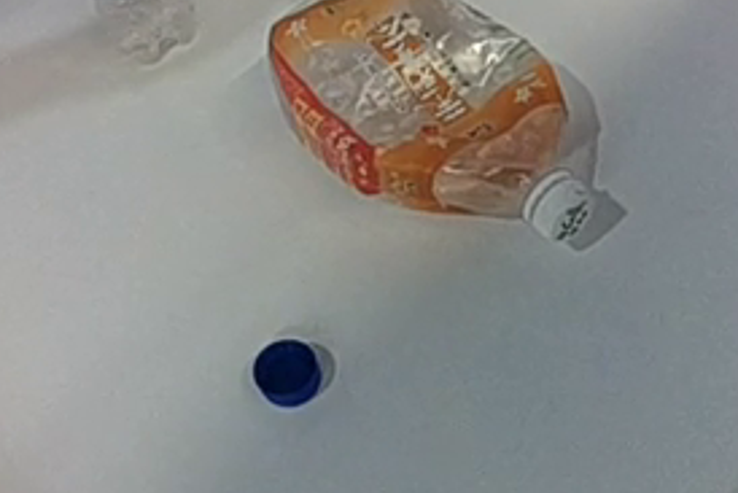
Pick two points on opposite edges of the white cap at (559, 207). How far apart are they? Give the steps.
Actual size ≈ 3.0 cm
Opposite edges: (540, 231), (581, 181)
Size in pixels = √((581 - 540)² + (231 - 181)²) = 65 px
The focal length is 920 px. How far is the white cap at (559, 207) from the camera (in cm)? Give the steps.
Depth = focal length × actual size / size in pixels = 920 × 3.0 / 65 = 42.5 cm
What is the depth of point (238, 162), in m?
0.514
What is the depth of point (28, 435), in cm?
40.7
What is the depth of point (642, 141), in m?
0.496
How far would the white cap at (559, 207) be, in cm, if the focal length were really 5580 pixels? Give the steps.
Depth = focal length × actual size / size in pixels = 5580 × 3.0 / 65 = 257.5 cm
